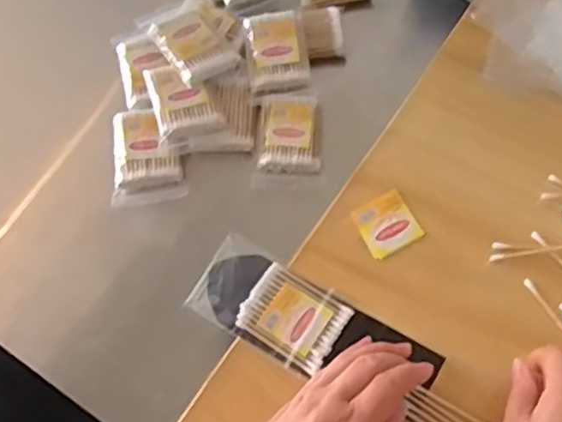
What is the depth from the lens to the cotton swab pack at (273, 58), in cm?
62.0
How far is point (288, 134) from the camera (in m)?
0.594
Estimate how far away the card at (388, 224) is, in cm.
51.3
